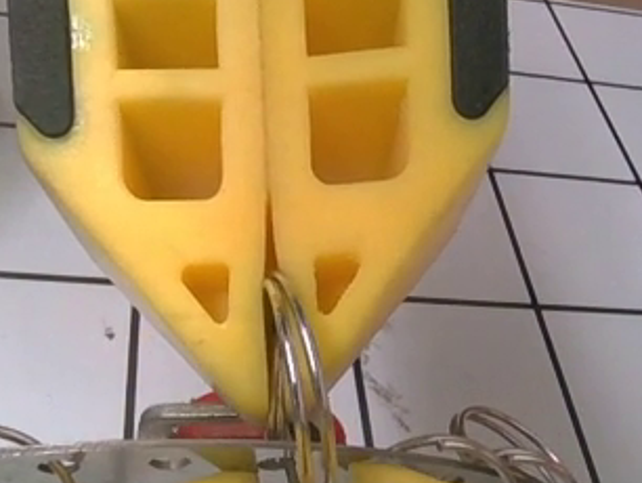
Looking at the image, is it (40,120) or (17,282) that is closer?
(40,120)

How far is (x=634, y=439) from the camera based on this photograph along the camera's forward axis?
38.7cm

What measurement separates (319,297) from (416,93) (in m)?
0.024

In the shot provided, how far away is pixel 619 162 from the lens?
52.7cm

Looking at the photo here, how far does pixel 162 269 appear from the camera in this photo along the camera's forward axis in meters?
0.084

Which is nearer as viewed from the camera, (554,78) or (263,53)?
(263,53)

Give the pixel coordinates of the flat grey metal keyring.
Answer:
[34, 471]

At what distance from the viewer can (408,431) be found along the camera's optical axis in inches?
14.26

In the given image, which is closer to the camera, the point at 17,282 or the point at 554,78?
the point at 17,282

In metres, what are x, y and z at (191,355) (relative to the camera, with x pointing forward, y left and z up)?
(0.088, 0.014, -0.012)

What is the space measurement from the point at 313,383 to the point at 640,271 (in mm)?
416

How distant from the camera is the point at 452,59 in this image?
85 mm

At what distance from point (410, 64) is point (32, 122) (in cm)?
3.9

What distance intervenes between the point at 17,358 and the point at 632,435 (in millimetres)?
276

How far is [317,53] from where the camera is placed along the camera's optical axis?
9.2cm

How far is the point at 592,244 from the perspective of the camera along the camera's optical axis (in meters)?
0.469

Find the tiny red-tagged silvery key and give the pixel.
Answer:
(219, 429)

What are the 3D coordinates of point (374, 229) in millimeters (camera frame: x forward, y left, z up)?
(87, -5, 1)

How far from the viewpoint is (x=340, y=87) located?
8.4 centimetres
